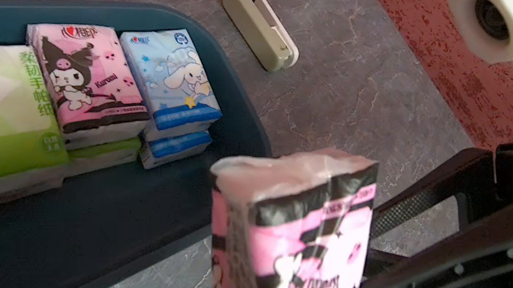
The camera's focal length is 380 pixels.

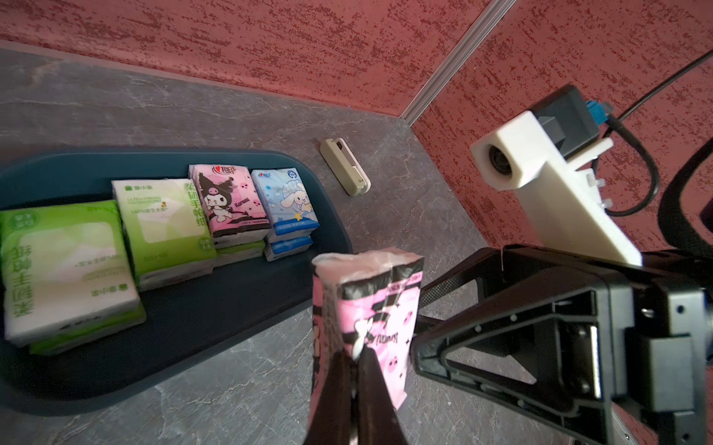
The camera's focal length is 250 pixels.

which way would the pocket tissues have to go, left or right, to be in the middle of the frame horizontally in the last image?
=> Right.
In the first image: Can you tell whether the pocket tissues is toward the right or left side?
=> Left.
